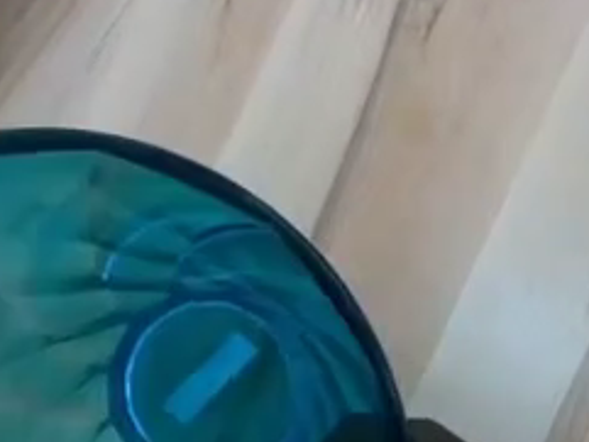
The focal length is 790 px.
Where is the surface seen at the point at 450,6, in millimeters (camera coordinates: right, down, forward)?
(50, -68, 260)

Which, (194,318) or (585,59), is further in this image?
(585,59)

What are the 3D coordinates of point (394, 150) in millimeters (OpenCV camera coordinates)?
(32, -22, 255)

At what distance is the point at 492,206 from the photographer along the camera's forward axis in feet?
0.823

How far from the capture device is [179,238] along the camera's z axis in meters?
0.124

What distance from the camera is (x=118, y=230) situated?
0.399 ft

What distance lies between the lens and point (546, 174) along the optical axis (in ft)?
0.825

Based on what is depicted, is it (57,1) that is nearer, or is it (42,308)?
(42,308)

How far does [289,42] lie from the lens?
262mm

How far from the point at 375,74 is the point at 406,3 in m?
0.025

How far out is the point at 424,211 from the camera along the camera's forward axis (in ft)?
0.827

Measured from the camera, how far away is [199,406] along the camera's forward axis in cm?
12.4

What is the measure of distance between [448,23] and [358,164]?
2.12 inches

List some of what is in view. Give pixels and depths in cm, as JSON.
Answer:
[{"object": "teal tumbler", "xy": [40, 404], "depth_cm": 12.2}]

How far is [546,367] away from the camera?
24.3 centimetres

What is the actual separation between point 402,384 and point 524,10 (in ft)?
0.411

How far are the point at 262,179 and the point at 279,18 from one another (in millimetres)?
52

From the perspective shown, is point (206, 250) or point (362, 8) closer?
point (206, 250)
